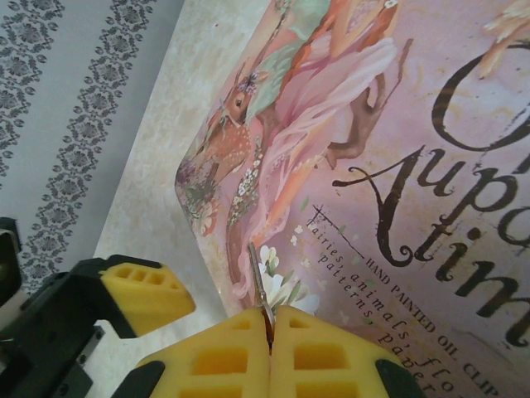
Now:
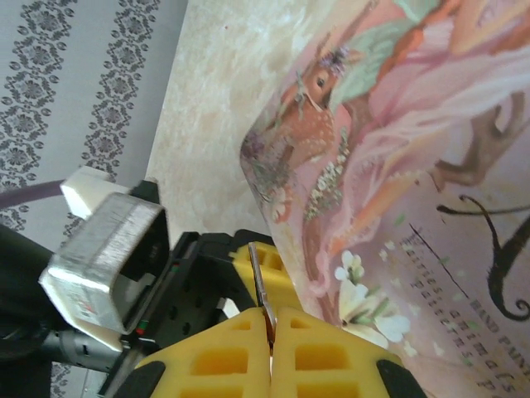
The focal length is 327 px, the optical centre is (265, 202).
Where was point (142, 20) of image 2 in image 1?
[138, 10]
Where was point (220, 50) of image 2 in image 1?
[208, 48]
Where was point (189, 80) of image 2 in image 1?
[177, 74]
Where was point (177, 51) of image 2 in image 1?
[170, 45]
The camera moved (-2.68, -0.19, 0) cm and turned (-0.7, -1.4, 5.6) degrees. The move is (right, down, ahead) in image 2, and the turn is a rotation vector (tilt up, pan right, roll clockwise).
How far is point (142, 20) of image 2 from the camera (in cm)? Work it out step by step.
Match in image 1: (138, 10)
Lens distortion: small
With the camera's turn undone = (138, 10) rotated by (0.7, 1.4, -5.6) degrees = (128, 19)
Disparity in x = 128 - 142 = -14 px
Pixels from centre = 128 - 265 = -137 px
Depth = (focal length × move right - pixels from centre × move ahead) / disparity = (327 × (-2.68) - (-137) × 0) / (-14) = (-876.36 - 0) / (-14) = -876.36 / (-14) = 62.6 cm
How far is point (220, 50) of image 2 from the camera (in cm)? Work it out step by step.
Match in image 1: (208, 48)
Lens distortion: small
With the camera's turn undone = (208, 48) rotated by (0.7, 1.4, -5.6) degrees = (201, 50)
Disparity in x = 201 - 220 = -19 px
Pixels from centre = 201 - 265 = -64 px
Depth = (focal length × move right - pixels from centre × move ahead) / disparity = (327 × (-2.68) - (-64) × 0) / (-19) = (-876.36 - 0) / (-19) = -876.36 / (-19) = 46.1 cm
